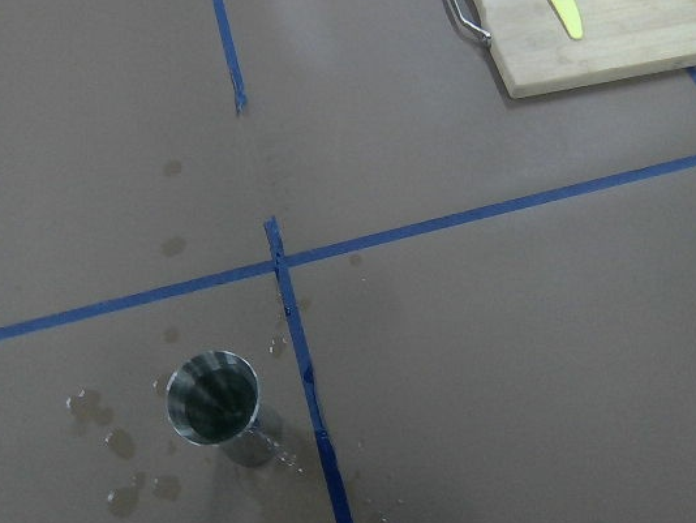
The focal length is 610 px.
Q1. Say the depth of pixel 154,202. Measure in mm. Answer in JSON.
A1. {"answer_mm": 492}

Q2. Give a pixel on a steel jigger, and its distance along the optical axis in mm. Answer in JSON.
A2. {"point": [215, 398], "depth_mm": 342}

